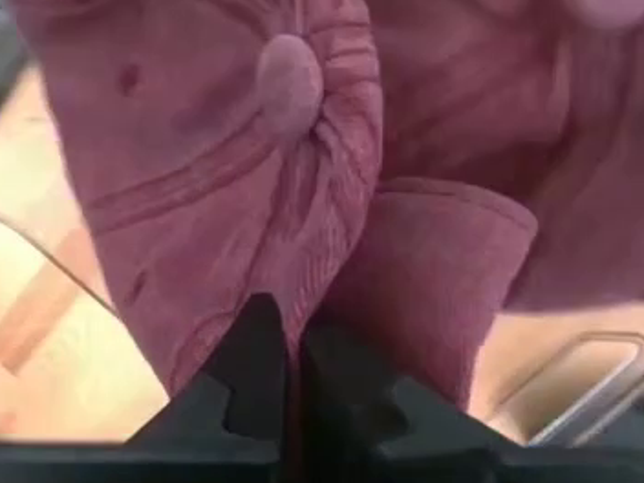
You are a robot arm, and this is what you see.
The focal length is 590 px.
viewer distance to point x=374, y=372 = 0.077 metres
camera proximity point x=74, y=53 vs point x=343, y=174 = point x=343, y=174
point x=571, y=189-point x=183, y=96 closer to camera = point x=183, y=96
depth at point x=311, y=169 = 0.113 metres
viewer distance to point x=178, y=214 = 0.128 metres
